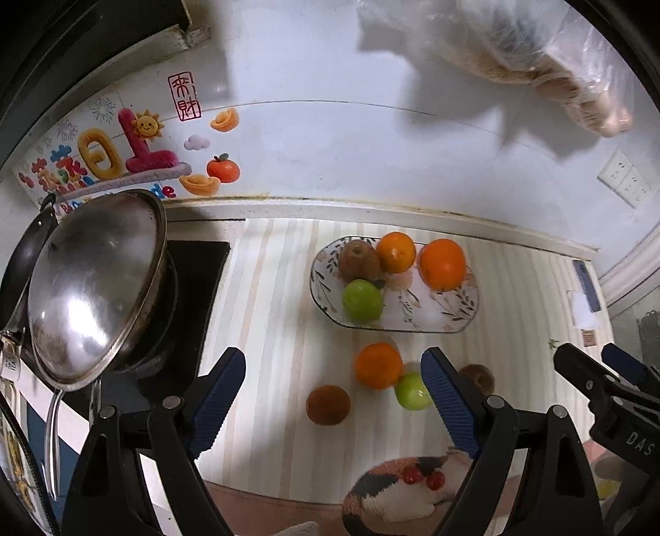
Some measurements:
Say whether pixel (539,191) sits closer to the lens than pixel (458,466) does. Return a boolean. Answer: False
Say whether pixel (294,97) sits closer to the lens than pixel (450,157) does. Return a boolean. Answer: True
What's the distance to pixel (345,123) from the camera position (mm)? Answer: About 299mm.
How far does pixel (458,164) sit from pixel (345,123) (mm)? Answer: About 189mm.
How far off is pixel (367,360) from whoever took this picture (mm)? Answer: About 309mm.
